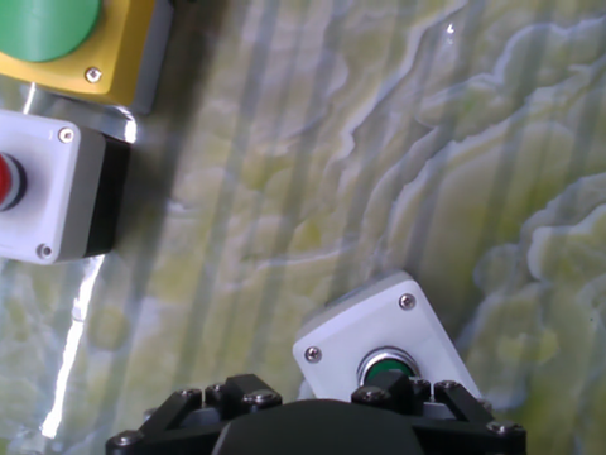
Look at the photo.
the surface at (216, 121) distance from lens: 35 cm
distance the surface at (76, 156) to the surface at (373, 94): 17 cm
depth of the surface at (455, 268): 34 cm
the surface at (76, 156) z distance from camera: 29 cm
